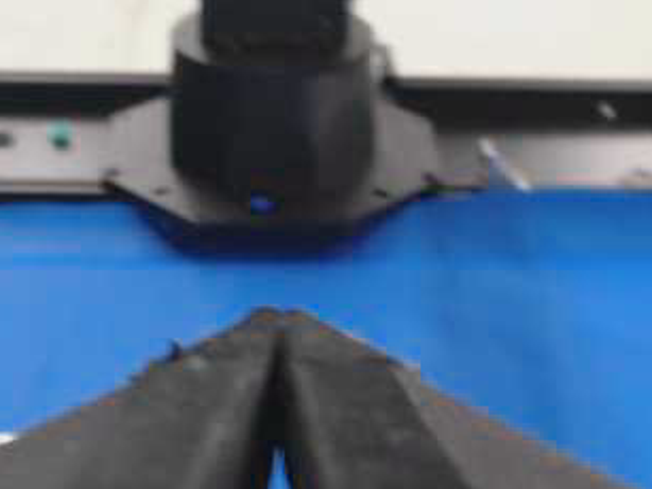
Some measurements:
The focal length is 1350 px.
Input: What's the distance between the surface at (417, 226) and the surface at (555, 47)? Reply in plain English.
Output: roughly 244.6 centimeters
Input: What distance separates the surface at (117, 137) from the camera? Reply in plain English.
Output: The surface at (117, 137) sits about 79.0 centimeters away.
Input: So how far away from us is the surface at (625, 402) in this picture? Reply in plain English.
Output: It's roughly 65.7 centimeters from the lens.
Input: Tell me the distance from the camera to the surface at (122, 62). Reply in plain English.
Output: Depth: 295.8 centimeters.
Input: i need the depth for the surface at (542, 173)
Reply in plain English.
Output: Depth: 82.0 centimeters.
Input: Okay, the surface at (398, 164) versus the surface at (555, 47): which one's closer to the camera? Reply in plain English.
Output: The surface at (398, 164).
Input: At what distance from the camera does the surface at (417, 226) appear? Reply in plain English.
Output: The camera is 77.5 centimeters from the surface at (417, 226).
